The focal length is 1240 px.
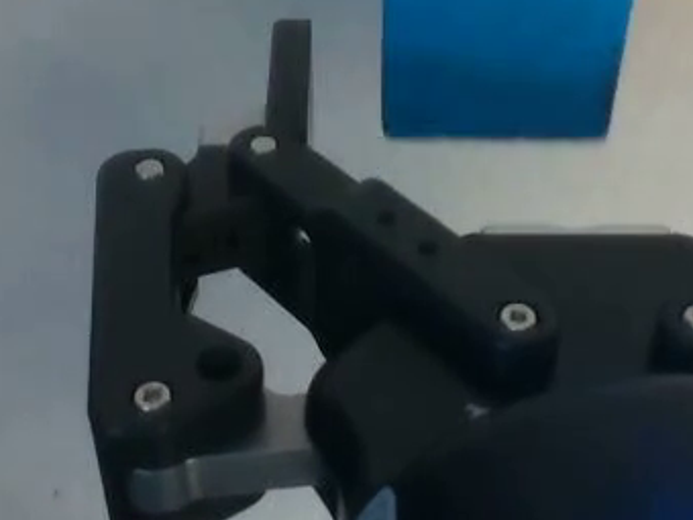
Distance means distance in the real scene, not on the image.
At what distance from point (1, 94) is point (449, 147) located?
0.141 metres

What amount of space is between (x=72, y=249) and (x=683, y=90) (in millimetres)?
211

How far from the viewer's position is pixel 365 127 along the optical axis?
15.37 inches

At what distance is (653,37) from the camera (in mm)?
363

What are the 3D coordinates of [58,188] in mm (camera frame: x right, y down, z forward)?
(-95, -24, 412)

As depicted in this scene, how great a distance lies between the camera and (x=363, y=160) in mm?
399

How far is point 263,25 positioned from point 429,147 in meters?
0.068

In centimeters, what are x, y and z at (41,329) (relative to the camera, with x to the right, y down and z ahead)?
(-11.2, 2.5, 46.1)

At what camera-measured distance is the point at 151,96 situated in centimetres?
38.4

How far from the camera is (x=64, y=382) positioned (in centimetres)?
48.3

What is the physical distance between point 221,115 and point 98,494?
0.705ft

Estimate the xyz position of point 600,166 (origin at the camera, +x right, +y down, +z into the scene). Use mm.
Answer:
(82, -30, 399)

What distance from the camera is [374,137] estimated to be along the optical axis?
393mm

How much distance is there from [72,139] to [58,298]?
0.249 feet

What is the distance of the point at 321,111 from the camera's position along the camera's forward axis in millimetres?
386

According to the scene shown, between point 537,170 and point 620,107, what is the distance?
0.035 meters

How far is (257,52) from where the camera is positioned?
371 mm

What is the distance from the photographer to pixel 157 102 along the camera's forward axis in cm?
38.6
